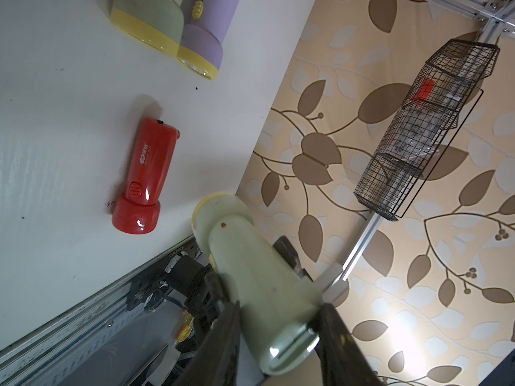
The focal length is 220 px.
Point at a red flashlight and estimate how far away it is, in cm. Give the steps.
Position in the image: (138, 205)
Opposite edges: (129, 233), (164, 124)
Span in pixels = √((164 - 129)² + (233 - 124)²) = 114 px
Physical span ≈ 12.1 cm
Depth = focal length · physical span / span in pixels = 220 · 12.1 / 114 = 23.4 cm
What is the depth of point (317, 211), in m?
0.703
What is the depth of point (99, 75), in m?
0.174
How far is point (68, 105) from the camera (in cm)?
16.4
